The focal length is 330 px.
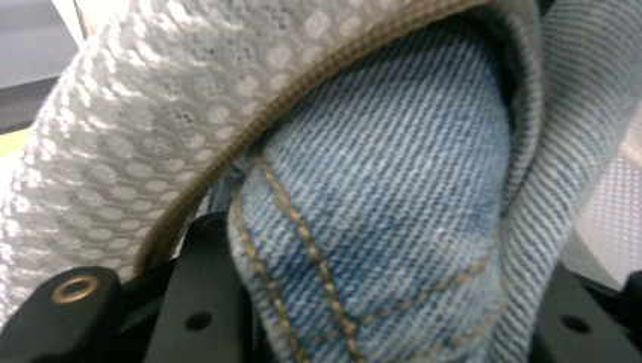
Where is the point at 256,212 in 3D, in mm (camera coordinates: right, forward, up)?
(-11, 55, -5)

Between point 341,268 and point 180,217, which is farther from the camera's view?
point 180,217

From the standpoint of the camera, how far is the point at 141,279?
0.242 feet

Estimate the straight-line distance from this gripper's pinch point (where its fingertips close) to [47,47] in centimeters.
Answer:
155.1

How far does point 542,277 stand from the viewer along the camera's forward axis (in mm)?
54

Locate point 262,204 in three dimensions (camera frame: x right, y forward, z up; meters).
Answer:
(-0.010, 0.055, -0.004)

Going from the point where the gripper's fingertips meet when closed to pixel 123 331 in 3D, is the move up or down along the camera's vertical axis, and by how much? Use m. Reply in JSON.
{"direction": "down", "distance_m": 0.023}

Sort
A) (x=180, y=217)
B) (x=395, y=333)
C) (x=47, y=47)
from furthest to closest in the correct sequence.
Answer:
(x=47, y=47), (x=180, y=217), (x=395, y=333)

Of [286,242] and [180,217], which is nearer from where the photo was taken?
[286,242]

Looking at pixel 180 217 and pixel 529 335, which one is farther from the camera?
pixel 180 217

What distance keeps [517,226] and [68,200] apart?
8.4cm

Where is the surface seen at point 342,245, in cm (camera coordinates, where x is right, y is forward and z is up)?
(0.4, 5.0, -1.0)

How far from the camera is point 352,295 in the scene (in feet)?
0.16

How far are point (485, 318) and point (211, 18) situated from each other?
0.06 m

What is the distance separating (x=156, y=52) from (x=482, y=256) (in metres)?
0.06

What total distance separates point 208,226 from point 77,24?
6.064 feet

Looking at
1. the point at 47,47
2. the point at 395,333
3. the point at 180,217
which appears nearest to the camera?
the point at 395,333

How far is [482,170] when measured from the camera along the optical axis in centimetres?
5.2

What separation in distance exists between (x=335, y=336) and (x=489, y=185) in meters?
0.03

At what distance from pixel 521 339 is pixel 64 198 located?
87mm

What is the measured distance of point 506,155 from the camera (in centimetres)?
5.5

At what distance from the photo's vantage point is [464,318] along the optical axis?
4.9 cm

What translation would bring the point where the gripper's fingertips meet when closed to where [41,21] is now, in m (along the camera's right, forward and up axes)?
(-0.980, 1.024, 0.562)

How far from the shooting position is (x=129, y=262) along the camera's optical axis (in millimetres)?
80

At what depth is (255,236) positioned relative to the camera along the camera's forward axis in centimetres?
5.4

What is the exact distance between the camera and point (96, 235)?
0.07 metres

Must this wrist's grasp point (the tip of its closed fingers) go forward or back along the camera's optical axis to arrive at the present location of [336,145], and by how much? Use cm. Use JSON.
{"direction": "back", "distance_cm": 5.9}
